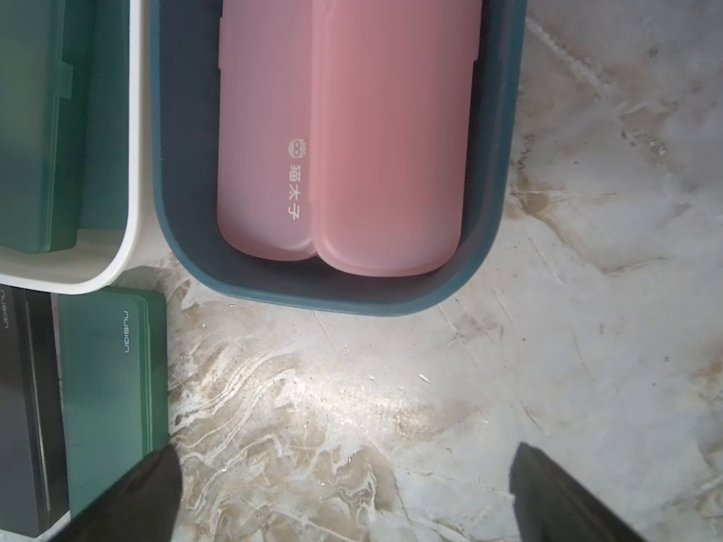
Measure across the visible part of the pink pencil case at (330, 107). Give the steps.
Physical size: about 13.1 cm
Edges: (221, 106), (469, 109)
Apparent size = sqrt((469 - 221)^2 + (109 - 106)^2) = 248 px
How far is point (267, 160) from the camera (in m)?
0.19
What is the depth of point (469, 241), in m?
0.17
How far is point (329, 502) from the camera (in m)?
0.26
